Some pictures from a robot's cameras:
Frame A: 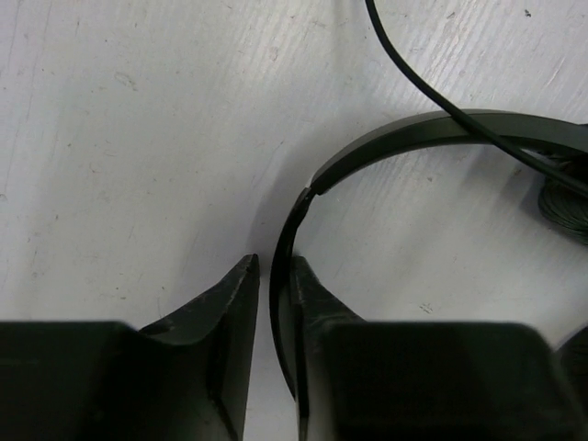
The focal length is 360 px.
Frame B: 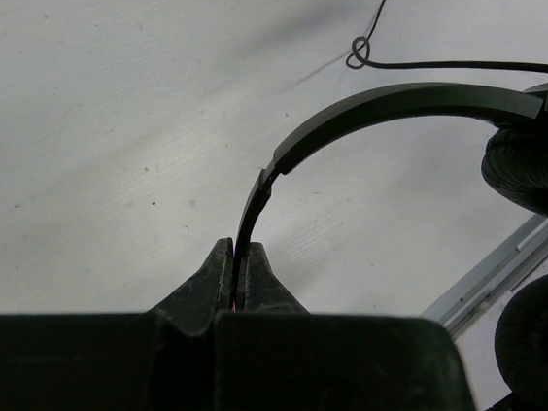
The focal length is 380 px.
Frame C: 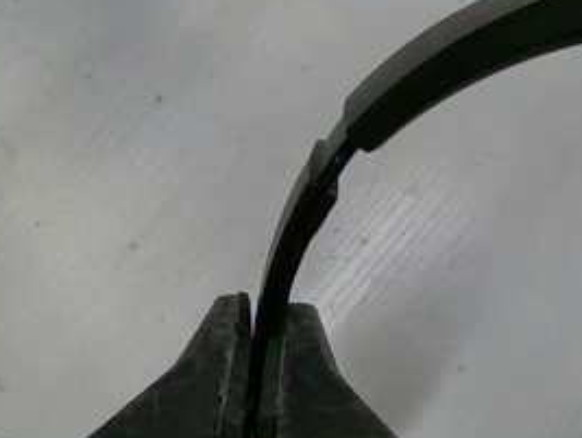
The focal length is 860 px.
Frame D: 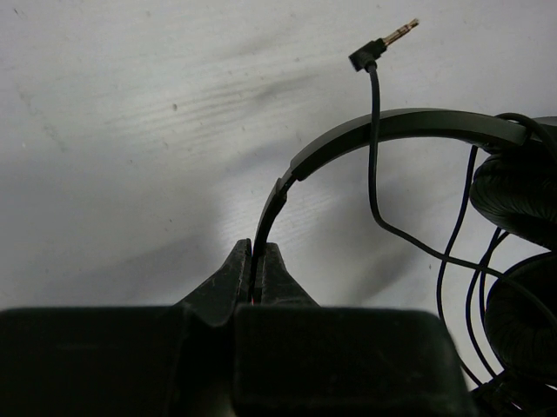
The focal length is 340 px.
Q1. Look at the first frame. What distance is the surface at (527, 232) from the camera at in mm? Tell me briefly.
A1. About 147 millimetres.

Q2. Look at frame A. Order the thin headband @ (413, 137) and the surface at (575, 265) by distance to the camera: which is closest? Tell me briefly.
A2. The thin headband @ (413, 137) is closer.

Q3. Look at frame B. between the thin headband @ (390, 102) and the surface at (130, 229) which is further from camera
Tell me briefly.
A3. The more distant is the surface at (130, 229).

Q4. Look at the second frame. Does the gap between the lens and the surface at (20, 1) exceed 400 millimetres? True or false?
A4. False.

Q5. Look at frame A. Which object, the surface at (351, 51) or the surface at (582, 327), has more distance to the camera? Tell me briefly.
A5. The surface at (582, 327), it's more distant.

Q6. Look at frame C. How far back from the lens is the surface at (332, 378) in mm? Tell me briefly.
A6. Estimated at 106 millimetres.

